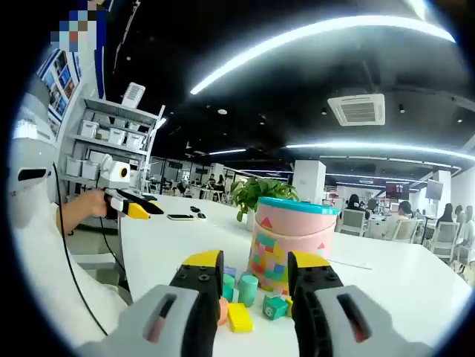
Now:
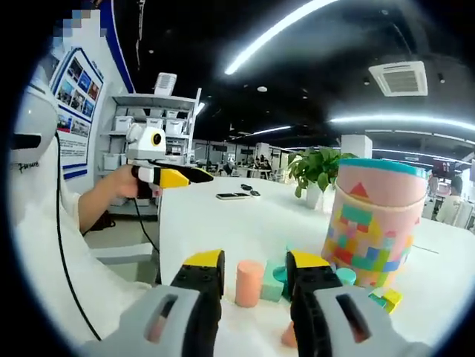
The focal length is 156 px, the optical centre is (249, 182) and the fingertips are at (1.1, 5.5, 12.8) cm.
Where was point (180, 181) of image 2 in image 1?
[143, 215]
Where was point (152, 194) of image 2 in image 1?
[117, 217]
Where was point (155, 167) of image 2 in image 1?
[124, 200]
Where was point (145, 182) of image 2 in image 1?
[115, 209]
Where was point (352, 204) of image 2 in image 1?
[262, 232]
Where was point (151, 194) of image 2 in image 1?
[117, 216]
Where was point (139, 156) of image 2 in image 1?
[110, 186]
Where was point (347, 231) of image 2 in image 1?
[259, 251]
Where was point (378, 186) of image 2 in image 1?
[279, 220]
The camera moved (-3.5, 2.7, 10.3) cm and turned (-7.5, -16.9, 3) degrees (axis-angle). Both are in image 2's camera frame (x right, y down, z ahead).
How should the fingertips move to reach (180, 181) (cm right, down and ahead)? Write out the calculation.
In image 1: (143, 215)
Lens distortion: too large to triangulate
Depth by eye: about 20.2 cm
Right of the camera: about -9.6 cm
Down from the camera: about 0.0 cm
From the fingertips = (right, down, depth) - fingertips = (-9.6, 0.0, 20.2) - (1.1, 5.5, 12.8) = (-10.7, -5.5, 7.4) cm
Between the fingers? no
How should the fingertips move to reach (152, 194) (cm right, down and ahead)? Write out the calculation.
In image 1: (117, 217)
Lens distortion: too large to triangulate
Depth by eye: about 25.3 cm
Right of the camera: about -18.4 cm
Down from the camera: about 2.3 cm
From the fingertips = (right, down, depth) - fingertips = (-18.4, 2.3, 25.3) - (1.1, 5.5, 12.8) = (-19.5, -3.2, 12.5) cm
Between the fingers? no
